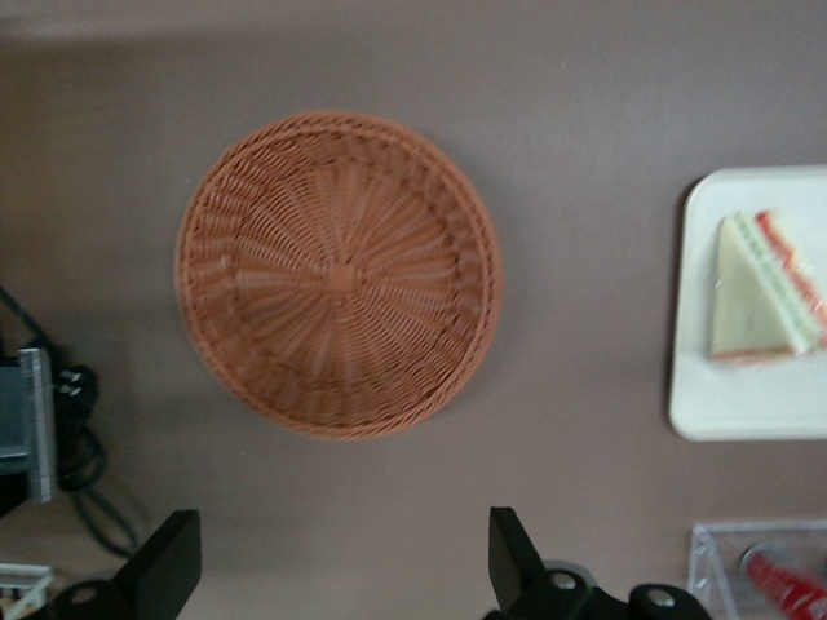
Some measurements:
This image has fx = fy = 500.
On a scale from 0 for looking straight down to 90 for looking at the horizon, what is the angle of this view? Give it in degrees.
11
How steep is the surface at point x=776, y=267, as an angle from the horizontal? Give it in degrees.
52
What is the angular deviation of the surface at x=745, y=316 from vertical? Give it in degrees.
1
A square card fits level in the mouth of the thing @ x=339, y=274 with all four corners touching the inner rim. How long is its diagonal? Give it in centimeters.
27.3
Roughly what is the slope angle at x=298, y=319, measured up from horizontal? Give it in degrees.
0
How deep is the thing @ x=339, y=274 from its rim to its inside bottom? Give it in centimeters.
4.5
